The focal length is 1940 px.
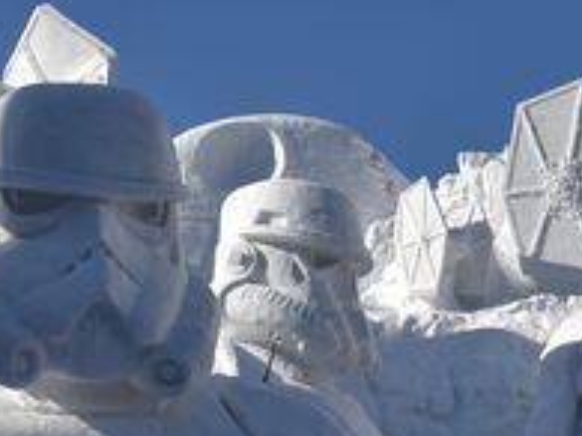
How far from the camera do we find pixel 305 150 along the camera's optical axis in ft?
45.2

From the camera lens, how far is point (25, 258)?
7.27 m

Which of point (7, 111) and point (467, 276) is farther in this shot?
point (467, 276)

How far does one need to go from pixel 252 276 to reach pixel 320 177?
4.33m

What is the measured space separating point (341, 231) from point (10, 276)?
2.86m

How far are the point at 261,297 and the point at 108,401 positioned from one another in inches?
88.3

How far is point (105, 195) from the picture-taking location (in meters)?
7.36

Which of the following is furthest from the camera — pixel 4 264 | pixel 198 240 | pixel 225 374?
pixel 198 240

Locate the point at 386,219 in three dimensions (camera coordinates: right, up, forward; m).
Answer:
(0.70, -0.01, 14.20)

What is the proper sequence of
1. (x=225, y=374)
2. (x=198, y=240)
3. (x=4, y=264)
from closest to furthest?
(x=4, y=264) < (x=225, y=374) < (x=198, y=240)

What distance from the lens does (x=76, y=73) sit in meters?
11.8

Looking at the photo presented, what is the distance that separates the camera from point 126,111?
7.55 metres

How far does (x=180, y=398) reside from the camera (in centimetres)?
751

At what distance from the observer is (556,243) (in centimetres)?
1324

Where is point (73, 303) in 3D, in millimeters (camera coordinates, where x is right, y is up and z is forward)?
(-808, -315, 7164)

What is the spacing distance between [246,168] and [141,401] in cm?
597

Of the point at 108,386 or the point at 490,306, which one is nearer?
the point at 108,386

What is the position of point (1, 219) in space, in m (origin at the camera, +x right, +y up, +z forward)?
(-1.11, -0.01, 7.38)

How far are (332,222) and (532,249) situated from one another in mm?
3719

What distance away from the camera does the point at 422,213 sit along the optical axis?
1330 cm

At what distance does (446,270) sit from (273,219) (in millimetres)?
3361

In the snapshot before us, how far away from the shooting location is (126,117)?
7529 mm
